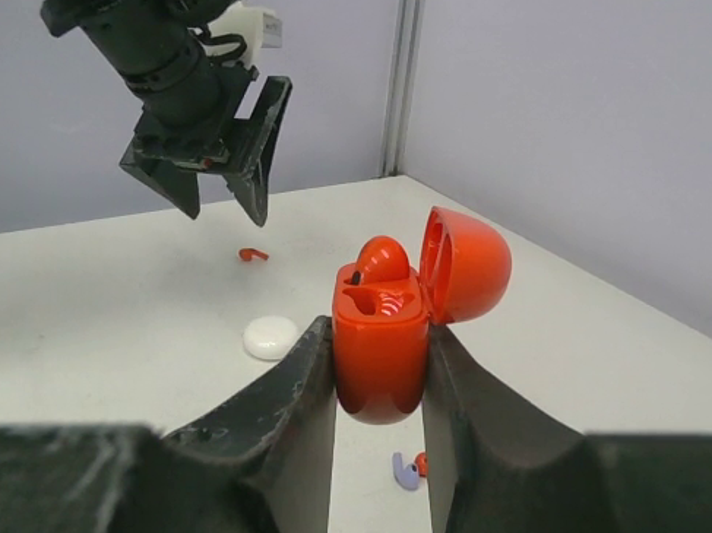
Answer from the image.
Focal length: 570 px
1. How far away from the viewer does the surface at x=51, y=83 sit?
26.7 in
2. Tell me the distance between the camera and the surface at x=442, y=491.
3.9 in
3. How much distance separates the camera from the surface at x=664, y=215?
24.8 in
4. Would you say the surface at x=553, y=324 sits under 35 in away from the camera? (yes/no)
yes
